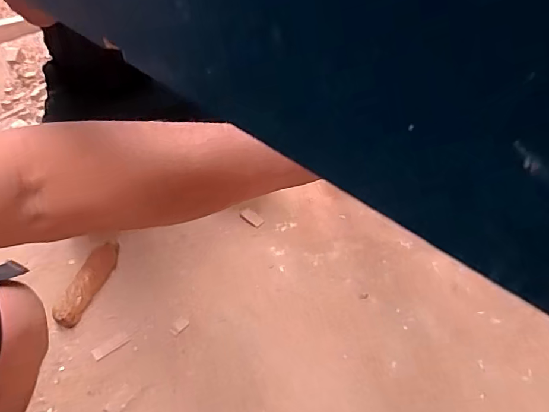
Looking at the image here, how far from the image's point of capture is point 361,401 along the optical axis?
0.827m

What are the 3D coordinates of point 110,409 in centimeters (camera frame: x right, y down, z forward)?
(-31.1, 38.5, 82.9)

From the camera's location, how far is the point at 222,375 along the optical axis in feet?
2.883

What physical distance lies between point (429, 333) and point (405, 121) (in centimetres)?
93.2

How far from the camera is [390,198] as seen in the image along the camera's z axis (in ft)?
0.321

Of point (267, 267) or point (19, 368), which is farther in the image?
point (267, 267)

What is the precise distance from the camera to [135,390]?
0.860 metres

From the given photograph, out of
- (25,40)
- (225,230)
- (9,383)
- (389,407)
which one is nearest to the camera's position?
(9,383)

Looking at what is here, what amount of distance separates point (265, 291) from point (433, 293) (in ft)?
1.247

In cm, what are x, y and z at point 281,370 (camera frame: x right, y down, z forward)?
(1.3, 32.9, 87.8)

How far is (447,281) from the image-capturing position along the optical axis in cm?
100.4

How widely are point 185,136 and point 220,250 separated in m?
0.787

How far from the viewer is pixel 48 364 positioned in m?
0.894

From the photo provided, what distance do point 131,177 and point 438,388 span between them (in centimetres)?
76.5

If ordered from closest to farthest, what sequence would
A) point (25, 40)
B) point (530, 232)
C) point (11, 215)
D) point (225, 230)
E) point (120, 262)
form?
point (530, 232) < point (11, 215) < point (120, 262) < point (225, 230) < point (25, 40)

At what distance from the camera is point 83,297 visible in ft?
3.142

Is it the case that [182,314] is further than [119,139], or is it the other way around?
[182,314]

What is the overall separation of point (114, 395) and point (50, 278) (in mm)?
377

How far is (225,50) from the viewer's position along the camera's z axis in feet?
0.384

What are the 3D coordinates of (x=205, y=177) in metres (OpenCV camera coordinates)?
(-0.053, -0.021, 0.334)

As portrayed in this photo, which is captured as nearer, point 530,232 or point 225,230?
point 530,232

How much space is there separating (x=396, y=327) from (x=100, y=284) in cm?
67.4

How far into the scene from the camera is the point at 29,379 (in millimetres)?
538
